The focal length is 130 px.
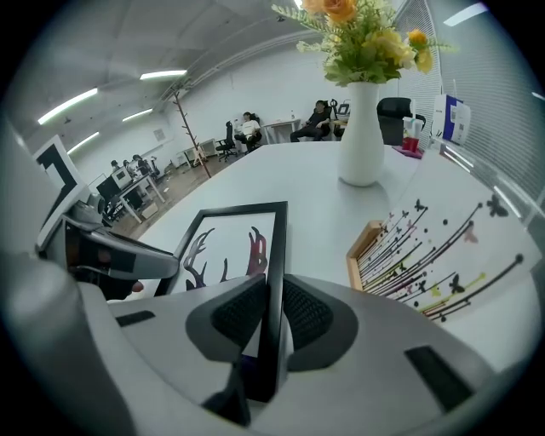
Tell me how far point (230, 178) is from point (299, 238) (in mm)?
345

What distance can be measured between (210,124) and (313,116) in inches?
147.18

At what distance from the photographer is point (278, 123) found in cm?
292.4

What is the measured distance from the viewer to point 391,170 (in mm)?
284

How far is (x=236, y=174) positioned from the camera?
1.451 feet

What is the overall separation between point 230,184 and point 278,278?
33.9cm

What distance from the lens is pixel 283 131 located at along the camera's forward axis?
3.344 meters

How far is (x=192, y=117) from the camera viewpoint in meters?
3.942

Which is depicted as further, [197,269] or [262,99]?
[262,99]

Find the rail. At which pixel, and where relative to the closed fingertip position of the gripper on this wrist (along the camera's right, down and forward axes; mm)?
(276, 247), offset (8, -18, 28)

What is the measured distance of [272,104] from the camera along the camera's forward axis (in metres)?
2.882

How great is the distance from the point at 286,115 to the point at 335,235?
3.885m

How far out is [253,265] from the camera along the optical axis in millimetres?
130

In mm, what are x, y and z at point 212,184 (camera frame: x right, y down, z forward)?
(-222, -106, 418)

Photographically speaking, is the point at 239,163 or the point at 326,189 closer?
the point at 326,189

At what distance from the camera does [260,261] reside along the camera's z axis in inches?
5.17

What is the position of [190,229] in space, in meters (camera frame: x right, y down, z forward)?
(-0.127, 0.022, 0.170)

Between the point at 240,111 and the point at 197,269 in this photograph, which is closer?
the point at 197,269
